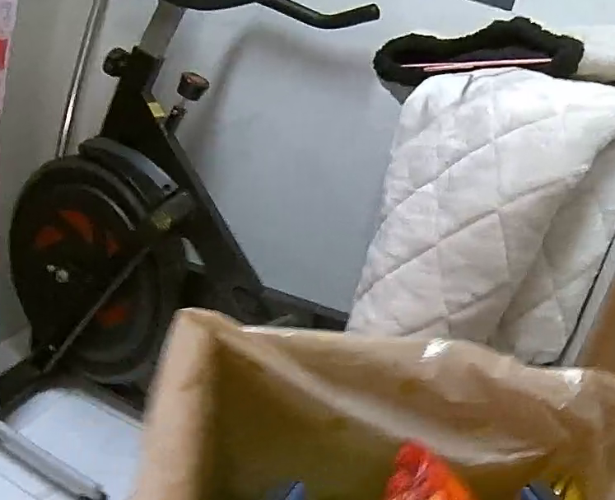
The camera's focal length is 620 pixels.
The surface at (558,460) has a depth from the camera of 0.339 m.
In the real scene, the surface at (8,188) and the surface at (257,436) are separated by 1.351 m, point to point.
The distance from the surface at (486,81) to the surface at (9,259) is 1.141 m.
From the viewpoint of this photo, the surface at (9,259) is 1.404 m away.
